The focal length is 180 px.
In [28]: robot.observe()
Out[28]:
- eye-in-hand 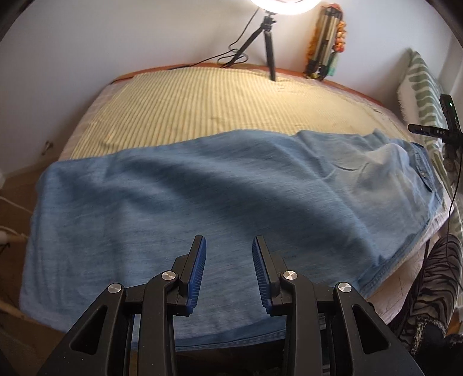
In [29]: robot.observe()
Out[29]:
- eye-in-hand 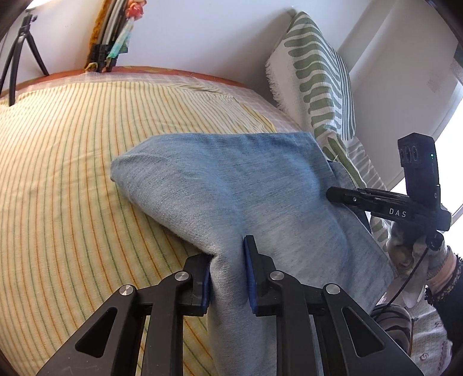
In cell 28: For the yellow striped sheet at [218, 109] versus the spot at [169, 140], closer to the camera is the spot at [169, 140].
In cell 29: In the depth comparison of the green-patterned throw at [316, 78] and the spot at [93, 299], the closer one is the spot at [93, 299].
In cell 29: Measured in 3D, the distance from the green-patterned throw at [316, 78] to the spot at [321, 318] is six hundred forty-six millimetres.
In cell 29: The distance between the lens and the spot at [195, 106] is two hundred eighty-two millimetres.
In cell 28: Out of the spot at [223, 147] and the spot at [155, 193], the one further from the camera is the spot at [223, 147].
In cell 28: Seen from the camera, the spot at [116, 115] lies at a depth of two hundred seventy-nine millimetres.
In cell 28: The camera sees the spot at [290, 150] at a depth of two hundred twenty-three millimetres.
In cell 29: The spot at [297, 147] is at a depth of one hundred ninety-six millimetres.
